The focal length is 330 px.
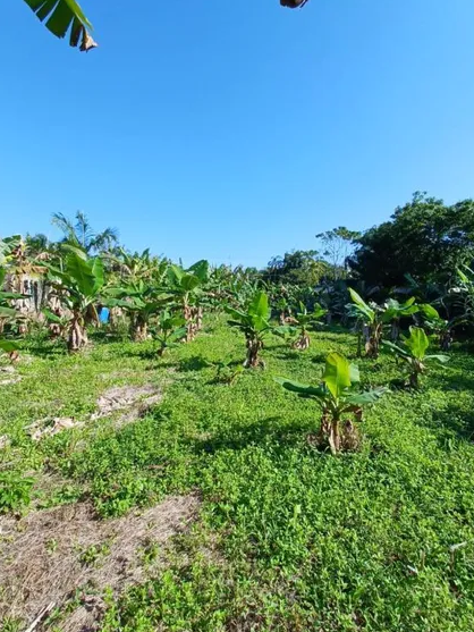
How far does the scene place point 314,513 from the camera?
262 cm

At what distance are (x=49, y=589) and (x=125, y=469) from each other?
1189 mm

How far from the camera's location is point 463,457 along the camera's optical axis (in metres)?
3.47

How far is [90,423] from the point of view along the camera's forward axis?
168 inches

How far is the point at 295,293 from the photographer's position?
19.4 m

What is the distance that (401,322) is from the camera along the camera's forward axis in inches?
573

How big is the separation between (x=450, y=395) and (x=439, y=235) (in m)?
13.1

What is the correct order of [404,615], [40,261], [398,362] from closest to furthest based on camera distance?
[404,615] → [398,362] → [40,261]

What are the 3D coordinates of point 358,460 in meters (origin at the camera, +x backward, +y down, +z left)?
(-3.37, 1.42, -1.21)

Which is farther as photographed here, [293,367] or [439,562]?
[293,367]

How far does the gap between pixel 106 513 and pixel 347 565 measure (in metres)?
1.80

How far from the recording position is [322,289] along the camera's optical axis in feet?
68.3

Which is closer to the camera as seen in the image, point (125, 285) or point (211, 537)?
point (211, 537)

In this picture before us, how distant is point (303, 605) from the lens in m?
1.95

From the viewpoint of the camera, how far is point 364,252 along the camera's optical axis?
63.7 ft

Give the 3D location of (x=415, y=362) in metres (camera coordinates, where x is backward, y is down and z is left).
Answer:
(-5.47, 0.75, -2.90)

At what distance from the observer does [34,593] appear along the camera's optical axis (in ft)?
6.68

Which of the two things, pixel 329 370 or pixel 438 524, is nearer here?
pixel 438 524

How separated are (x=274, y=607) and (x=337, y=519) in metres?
0.86

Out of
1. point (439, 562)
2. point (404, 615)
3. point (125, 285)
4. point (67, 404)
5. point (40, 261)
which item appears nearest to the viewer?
point (404, 615)

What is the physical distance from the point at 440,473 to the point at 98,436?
3590mm

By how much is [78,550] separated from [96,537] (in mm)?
147

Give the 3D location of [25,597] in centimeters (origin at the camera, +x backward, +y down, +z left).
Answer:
(-202, 165, 125)
